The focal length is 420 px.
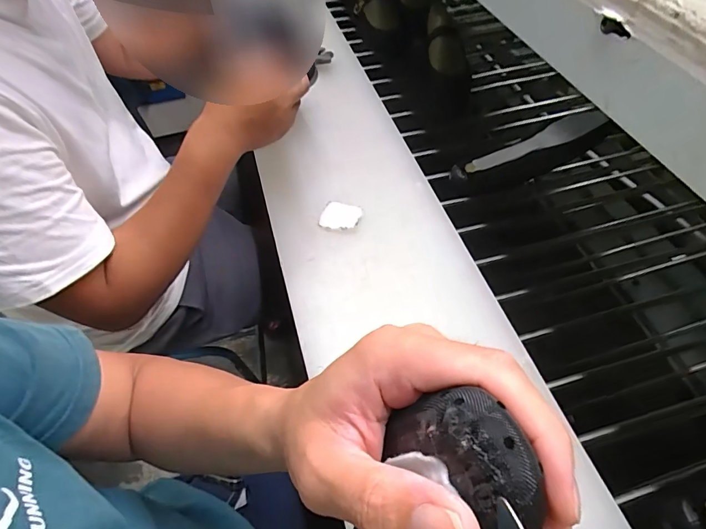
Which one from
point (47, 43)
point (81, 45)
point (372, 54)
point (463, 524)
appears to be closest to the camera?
point (463, 524)

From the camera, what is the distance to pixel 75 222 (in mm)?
411

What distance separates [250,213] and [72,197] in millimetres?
701

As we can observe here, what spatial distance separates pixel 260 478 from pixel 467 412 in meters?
0.504

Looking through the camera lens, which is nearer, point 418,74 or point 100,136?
point 100,136

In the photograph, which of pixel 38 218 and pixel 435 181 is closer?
pixel 38 218

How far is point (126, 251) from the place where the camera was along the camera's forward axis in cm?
47.1

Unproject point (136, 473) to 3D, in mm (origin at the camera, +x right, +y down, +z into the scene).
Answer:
(-258, 249, 506)

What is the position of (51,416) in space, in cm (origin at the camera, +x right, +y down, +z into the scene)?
(-20.1, 10.1, 28.3)

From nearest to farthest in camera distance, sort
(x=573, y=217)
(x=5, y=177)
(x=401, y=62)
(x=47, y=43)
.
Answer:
(x=5, y=177) → (x=47, y=43) → (x=573, y=217) → (x=401, y=62)

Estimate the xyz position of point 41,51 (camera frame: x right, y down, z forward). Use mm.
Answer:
(-321, -220, 438)

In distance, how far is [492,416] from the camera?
14.0 cm

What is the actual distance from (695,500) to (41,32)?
0.816 metres

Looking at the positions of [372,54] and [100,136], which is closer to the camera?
[100,136]

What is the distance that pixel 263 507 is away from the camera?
537 mm

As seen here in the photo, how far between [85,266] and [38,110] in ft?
0.488

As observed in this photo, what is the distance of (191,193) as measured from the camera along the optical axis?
47.1cm

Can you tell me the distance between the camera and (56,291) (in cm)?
39.9

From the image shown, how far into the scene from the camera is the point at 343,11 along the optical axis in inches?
44.23

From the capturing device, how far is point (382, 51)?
1.031 metres

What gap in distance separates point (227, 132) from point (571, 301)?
64.7 cm

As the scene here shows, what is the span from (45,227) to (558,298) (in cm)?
76.0

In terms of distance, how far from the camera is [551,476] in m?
0.138
